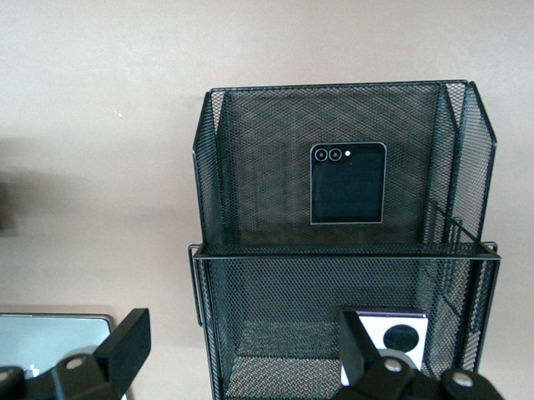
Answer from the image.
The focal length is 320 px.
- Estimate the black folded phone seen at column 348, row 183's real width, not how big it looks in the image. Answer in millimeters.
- I'd put it at 70 millimeters.
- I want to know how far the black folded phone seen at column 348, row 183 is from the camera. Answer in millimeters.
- Approximately 311 millimeters.
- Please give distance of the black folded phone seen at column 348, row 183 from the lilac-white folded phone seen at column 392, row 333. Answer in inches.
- That's roughly 5.6 inches.
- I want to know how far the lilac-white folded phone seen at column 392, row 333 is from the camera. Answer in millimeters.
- 291 millimeters or so.
